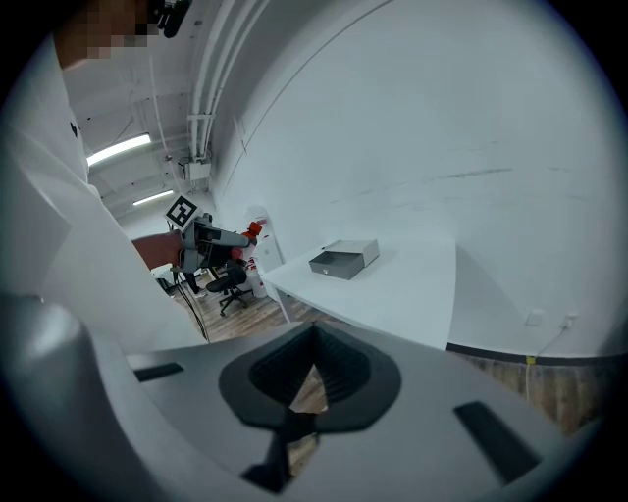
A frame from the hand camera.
Estimate the distance that separates the point at (250, 292) and the point at (323, 211).
[a] 296.0 cm [b] 191.7 cm
=> [b]
For this photo, is the point at (414, 225) or the point at (250, 144) closer to the camera?
[a] the point at (414, 225) [b] the point at (250, 144)
=> [a]
Camera-to-point at (250, 292) range?
[a] 125.9 cm [b] 226.1 cm
=> [b]
